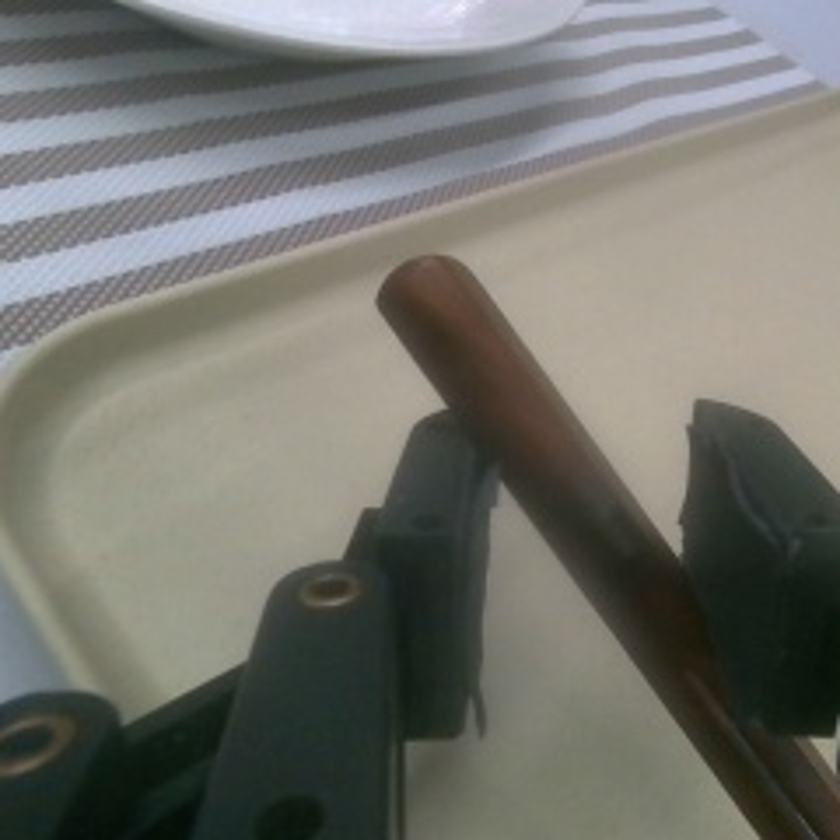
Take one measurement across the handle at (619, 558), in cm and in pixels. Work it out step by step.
Actual size ≈ 1.1 cm
Edge pixels: (580, 586), (657, 531)
Size in pixels = √((657 - 580)² + (586 - 531)²) = 95 px
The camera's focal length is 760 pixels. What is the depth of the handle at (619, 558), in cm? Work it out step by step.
Distance from the camera = focal length × actual size / size in pixels = 760 × 1.1 / 95 = 8.8 cm
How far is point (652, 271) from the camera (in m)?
0.215
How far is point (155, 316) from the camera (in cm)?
14.2
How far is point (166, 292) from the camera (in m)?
0.144
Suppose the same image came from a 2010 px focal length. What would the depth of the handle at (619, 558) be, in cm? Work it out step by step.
Distance from the camera = focal length × actual size / size in pixels = 2010 × 1.1 / 95 = 23.3 cm
